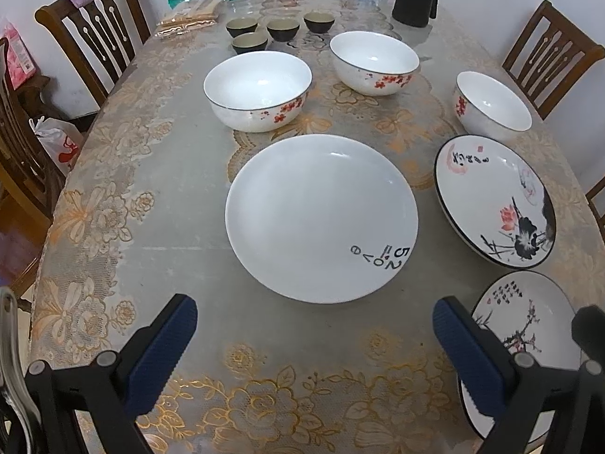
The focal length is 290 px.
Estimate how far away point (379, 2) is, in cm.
63.1
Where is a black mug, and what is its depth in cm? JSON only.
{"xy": [413, 4], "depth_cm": 50.1}
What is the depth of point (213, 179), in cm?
30.1
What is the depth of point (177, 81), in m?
0.393
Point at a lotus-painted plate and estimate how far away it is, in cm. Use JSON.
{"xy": [494, 199], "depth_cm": 29.9}
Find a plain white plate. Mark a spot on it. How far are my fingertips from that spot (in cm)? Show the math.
Where the fingertips would meet: at (313, 289), depth: about 13.1 cm
Plain white plate: at (320, 215), depth: about 28.6 cm
Forward = object depth - fingertip depth = 28.6 - 13.1 = 15.5 cm
Right of the fingertips: about 0.7 cm
Down from the fingertips: about -3.4 cm
Total distance = sqrt(forward^2 + right^2 + down^2) = sqrt(15.5^2 + 0.7^2 + (-3.4)^2) = 15.9 cm
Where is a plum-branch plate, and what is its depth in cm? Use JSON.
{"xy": [528, 331], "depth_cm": 21.9}
